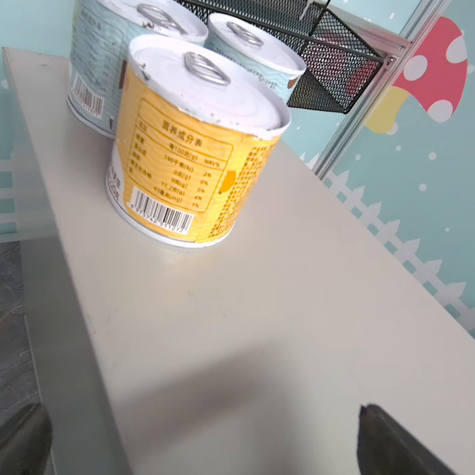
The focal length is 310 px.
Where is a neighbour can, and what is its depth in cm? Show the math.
Location: (236, 39)
Edge pixels: (207, 19), (297, 81)
Span in pixels = √((297 - 207)² + (81 - 19)²) = 109 px
Real span ≈ 7.0 cm
Depth = focal length · real span / span in pixels = 310 · 7.0 / 109 = 19.9 cm
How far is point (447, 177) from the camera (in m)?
0.667
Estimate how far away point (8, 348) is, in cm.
42.1
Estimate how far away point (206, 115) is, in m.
0.109
